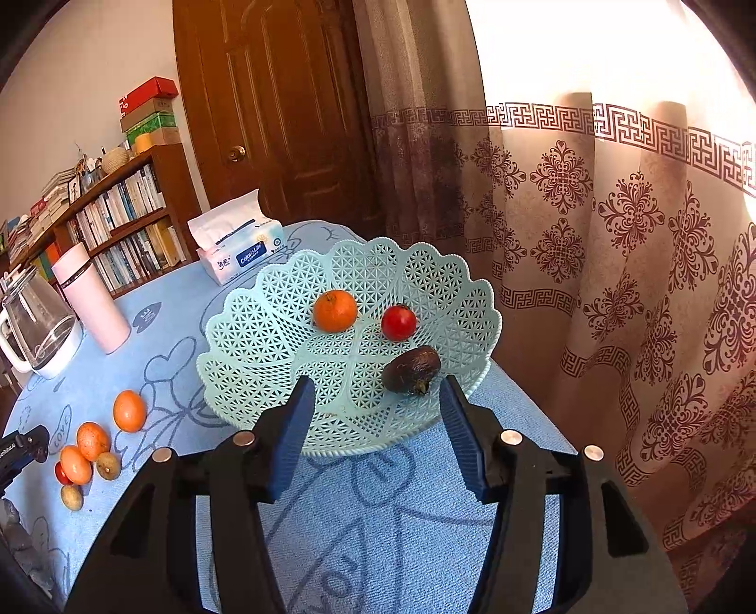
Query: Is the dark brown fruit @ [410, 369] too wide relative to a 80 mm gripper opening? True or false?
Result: False
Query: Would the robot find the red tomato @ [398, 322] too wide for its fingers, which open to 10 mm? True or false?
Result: True
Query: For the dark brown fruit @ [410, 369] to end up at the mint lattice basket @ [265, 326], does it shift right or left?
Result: Left
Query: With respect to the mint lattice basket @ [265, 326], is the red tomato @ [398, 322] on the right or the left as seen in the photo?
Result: Right
